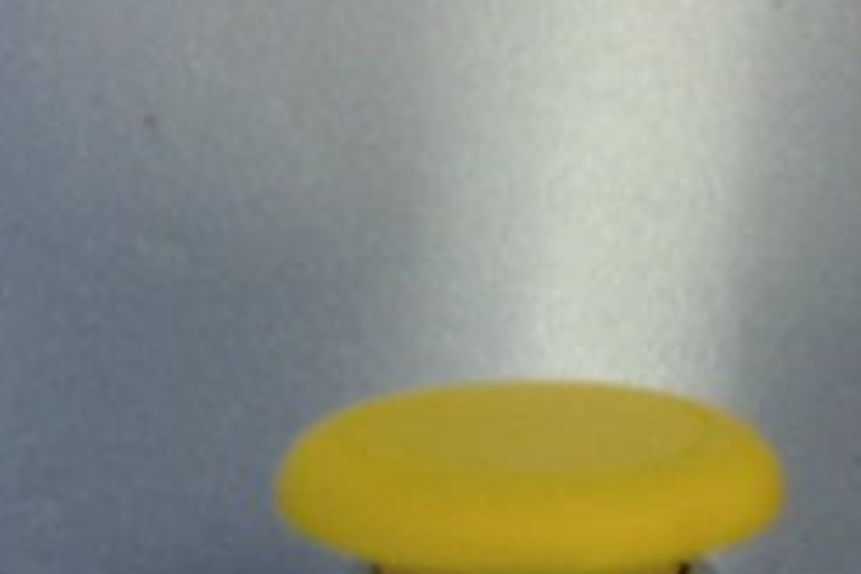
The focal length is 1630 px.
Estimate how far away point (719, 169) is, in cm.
18.2
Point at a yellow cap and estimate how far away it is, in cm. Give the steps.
Pixel: (540, 498)
Edges: (278, 502), (778, 502)
Span in pixels = 778 - 278 = 500 px
Physical span ≈ 4.5 cm
Depth = focal length * physical span / span in pixels = 1630 * 4.5 / 500 = 14.7 cm
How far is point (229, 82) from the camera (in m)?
0.183
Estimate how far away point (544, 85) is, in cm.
18.1
